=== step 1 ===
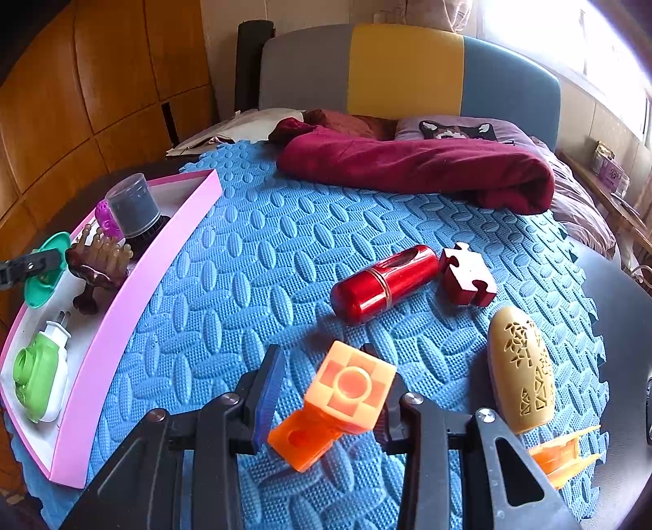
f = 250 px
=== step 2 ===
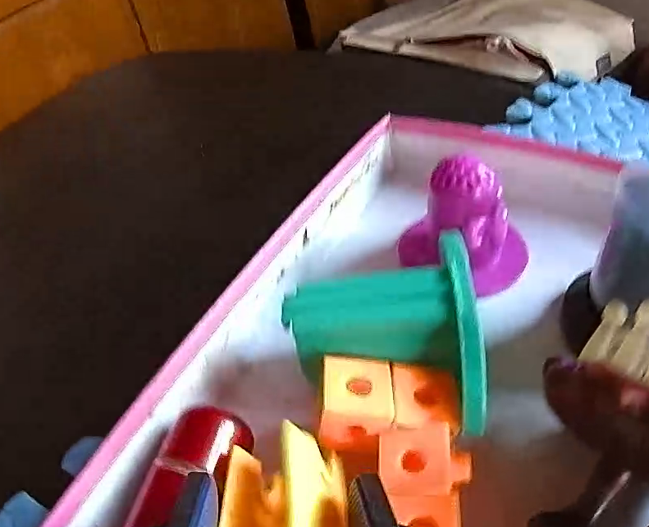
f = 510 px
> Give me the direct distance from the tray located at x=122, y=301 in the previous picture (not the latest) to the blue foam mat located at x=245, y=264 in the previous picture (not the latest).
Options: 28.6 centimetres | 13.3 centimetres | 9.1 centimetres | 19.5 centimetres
9.1 centimetres
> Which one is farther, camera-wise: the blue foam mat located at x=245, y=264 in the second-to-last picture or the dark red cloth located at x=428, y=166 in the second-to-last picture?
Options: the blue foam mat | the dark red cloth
the dark red cloth
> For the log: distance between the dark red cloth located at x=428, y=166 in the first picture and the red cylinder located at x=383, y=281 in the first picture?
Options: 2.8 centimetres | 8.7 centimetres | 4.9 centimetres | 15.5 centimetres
15.5 centimetres
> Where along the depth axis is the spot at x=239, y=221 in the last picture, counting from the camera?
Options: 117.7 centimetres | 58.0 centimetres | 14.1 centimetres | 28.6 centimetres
28.6 centimetres
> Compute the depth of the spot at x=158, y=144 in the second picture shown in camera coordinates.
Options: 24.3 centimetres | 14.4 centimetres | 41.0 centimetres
41.0 centimetres
